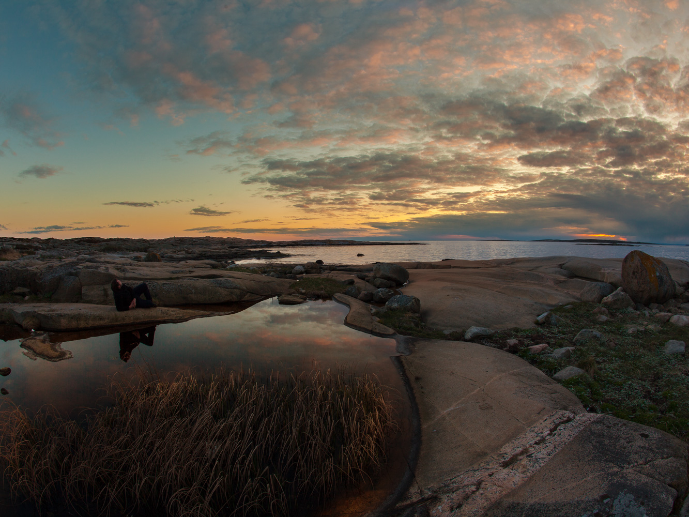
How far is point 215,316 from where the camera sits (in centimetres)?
1508

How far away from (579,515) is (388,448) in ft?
9.51

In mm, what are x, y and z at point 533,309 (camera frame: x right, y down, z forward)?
(8581, 2366, 15562)

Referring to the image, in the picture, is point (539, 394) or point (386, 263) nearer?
point (539, 394)

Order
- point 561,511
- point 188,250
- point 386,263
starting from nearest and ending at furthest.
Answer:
point 561,511, point 386,263, point 188,250

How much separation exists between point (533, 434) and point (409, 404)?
2565mm

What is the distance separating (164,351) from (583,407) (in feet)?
35.9

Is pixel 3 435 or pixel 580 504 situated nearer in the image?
pixel 580 504

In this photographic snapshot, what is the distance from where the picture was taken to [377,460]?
5.75 metres

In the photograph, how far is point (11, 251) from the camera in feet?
103

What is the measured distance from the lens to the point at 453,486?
16.5 ft

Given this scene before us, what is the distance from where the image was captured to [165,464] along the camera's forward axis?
16.1 ft

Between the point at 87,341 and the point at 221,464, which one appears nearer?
the point at 221,464

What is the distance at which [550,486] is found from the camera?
463 cm

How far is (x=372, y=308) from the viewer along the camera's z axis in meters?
17.3

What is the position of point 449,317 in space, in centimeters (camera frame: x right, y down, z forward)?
(452, 255, 1466)

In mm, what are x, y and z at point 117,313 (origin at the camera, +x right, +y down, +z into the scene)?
(-9012, 2187, 13247)

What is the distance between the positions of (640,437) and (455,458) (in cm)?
279

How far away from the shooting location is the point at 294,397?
7.24 m

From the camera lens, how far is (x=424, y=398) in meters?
7.77

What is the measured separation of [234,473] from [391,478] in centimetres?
245

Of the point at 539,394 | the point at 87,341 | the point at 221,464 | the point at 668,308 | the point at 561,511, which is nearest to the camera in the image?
the point at 561,511

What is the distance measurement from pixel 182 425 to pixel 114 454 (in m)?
1.00
